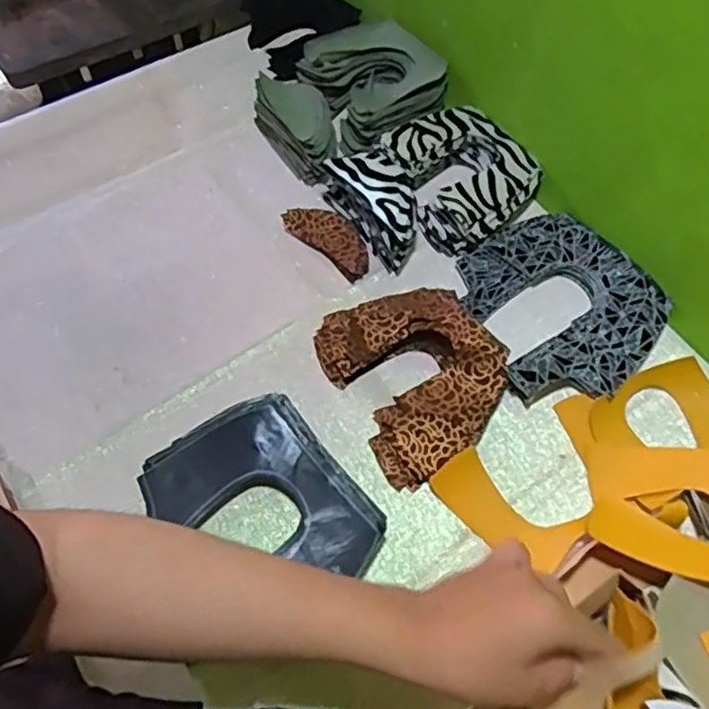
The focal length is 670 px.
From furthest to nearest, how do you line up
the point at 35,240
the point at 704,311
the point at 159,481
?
the point at 35,240 > the point at 704,311 > the point at 159,481

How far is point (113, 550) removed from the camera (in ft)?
1.16

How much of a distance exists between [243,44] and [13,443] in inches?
22.75

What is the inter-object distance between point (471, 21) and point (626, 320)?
0.36 meters

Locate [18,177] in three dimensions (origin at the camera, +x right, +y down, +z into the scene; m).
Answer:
(-0.387, -0.206, 0.766)

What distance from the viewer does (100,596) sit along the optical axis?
34.8 centimetres

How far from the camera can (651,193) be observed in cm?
62.4

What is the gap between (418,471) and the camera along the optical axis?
58.9 centimetres

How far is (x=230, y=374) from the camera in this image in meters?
0.65

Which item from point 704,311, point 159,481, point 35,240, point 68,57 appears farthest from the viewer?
point 68,57

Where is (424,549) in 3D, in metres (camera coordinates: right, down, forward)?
(0.059, 0.162, 0.580)

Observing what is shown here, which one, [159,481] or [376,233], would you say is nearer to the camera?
[159,481]

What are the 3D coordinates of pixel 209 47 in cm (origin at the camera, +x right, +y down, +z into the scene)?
(-19.4, -41.1, 86.8)

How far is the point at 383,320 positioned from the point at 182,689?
13.30 inches

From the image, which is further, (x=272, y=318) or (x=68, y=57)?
(x=68, y=57)

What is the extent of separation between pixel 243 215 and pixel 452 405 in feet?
1.06

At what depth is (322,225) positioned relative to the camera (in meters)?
0.72

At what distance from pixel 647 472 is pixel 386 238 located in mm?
323

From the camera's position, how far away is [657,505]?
1.879ft

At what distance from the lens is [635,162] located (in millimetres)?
624

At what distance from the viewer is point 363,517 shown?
0.56 meters

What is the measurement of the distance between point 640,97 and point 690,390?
0.27 m
